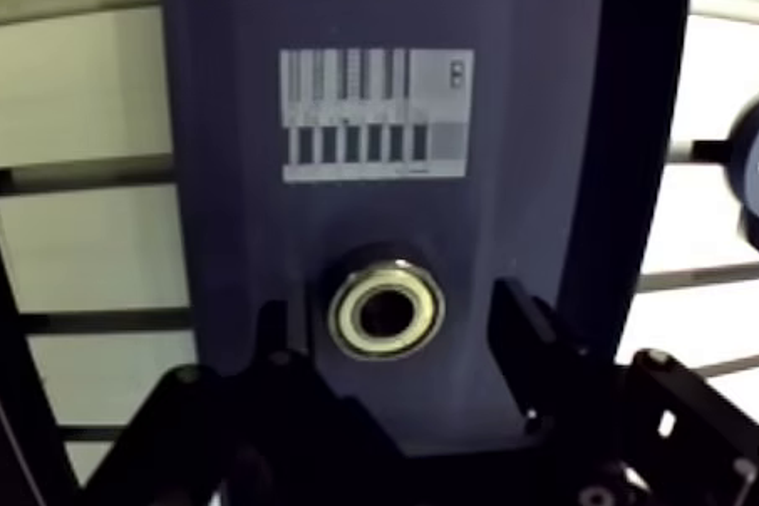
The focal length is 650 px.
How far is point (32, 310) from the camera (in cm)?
19.2
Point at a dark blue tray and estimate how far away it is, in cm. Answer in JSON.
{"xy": [237, 103], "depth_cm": 15.9}
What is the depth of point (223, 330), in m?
0.183
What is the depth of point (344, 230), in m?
0.179
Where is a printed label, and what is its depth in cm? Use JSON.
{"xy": [376, 114], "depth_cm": 16.3}
